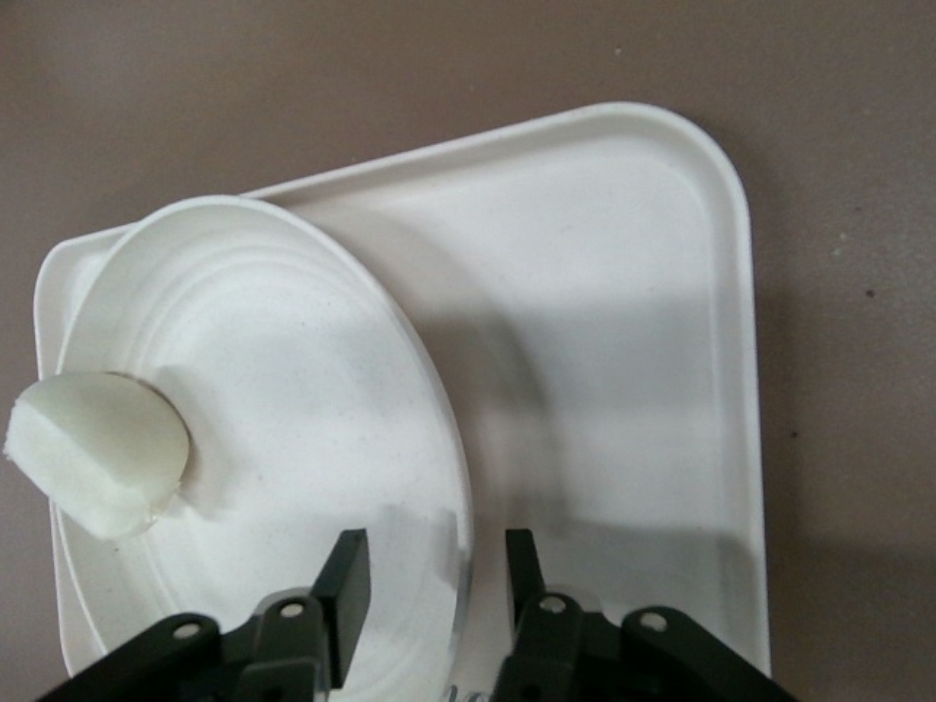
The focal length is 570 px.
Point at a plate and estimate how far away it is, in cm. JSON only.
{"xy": [280, 380], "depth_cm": 20.3}
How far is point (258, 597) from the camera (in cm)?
21.6
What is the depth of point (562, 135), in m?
0.15
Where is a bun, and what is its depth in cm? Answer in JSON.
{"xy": [100, 451], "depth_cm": 19.5}
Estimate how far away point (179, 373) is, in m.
0.23
